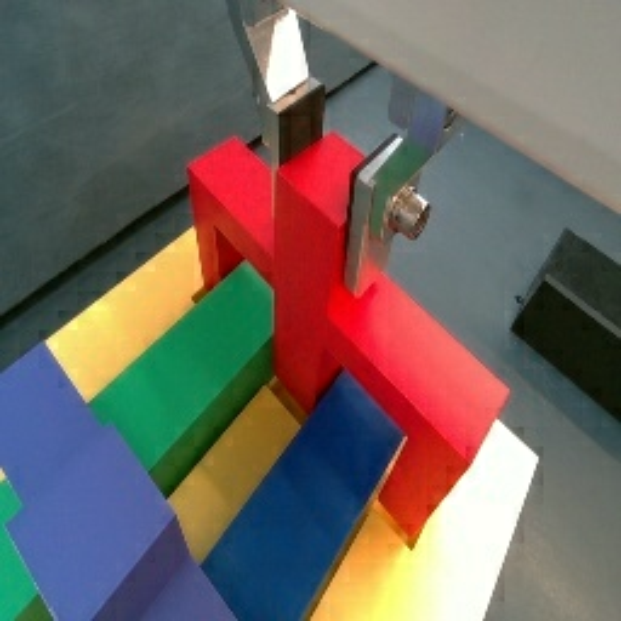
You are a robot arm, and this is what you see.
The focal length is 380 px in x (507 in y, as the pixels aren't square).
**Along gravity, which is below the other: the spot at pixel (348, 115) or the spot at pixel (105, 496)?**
The spot at pixel (348, 115) is lower.

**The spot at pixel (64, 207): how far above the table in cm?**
It's 3.1 centimeters up.

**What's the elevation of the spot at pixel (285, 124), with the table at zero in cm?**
It's 16.4 centimeters up.

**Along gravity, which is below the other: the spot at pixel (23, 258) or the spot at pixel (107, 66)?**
It's the spot at pixel (23, 258).

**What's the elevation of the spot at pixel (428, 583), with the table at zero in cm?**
Its height is 5.3 centimeters.

